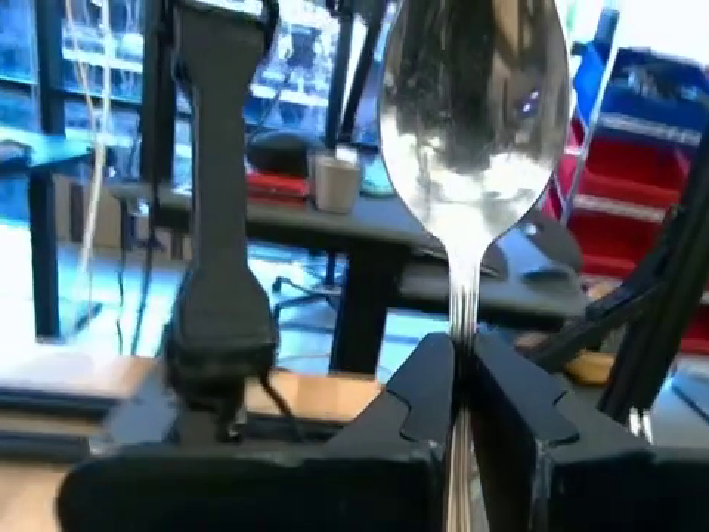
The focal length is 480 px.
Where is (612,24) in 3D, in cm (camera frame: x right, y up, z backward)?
(115.2, 108.4, -203.5)

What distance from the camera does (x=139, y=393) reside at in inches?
18.55

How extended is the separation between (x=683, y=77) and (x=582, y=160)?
59.4 centimetres

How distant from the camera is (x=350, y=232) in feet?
2.325

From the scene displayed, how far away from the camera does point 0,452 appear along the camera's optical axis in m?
0.405

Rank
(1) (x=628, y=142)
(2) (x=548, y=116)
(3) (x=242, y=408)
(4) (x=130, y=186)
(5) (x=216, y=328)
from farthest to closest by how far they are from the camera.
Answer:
1. (1) (x=628, y=142)
2. (4) (x=130, y=186)
3. (3) (x=242, y=408)
4. (5) (x=216, y=328)
5. (2) (x=548, y=116)

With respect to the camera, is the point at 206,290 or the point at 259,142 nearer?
the point at 206,290

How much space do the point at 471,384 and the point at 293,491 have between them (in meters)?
0.057

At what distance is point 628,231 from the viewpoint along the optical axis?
1.845 m

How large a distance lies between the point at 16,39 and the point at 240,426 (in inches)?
132.63

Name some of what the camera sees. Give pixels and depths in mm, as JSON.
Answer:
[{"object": "spoon", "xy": [471, 126], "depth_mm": 105}]

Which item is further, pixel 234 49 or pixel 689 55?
pixel 689 55

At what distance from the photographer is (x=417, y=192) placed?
0.106 metres

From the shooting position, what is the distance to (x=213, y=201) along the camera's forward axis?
0.383 metres

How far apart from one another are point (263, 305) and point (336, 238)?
13.15 inches

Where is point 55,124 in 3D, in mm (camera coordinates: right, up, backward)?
(-1725, 817, -2941)

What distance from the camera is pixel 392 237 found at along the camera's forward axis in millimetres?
715

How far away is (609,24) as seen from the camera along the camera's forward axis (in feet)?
6.770
